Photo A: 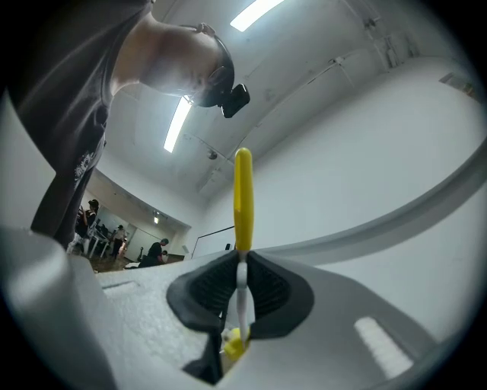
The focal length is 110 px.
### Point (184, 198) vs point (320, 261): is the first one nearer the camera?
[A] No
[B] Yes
[A]

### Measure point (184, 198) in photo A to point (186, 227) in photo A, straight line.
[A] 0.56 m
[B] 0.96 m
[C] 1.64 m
[B]

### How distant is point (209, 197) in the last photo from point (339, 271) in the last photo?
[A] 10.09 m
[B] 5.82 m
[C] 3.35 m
[C]

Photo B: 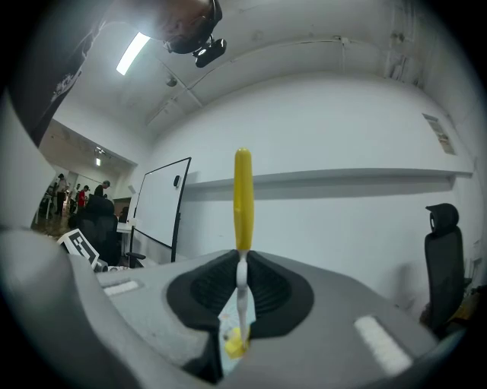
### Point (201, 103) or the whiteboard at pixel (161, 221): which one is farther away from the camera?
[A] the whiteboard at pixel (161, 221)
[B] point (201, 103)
[B]

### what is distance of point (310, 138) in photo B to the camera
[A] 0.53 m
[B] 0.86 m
[B]

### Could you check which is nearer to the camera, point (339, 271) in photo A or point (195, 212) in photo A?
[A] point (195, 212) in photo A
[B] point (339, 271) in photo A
[B]

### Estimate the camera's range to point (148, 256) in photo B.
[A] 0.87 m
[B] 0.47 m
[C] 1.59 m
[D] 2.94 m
[C]

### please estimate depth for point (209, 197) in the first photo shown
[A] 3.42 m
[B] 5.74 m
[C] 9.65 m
[A]

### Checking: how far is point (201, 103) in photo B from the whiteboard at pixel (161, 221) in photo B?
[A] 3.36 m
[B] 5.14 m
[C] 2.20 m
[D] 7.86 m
[C]

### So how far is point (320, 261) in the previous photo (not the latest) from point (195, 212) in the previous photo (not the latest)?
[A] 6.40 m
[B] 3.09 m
[B]

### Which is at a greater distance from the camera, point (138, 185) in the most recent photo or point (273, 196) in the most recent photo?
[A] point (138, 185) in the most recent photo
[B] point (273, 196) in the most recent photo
[A]

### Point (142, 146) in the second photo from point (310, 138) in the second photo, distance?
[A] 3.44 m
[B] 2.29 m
[A]

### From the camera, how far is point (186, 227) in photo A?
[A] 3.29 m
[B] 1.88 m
[A]

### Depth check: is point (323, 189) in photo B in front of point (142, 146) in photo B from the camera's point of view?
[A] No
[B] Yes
[B]

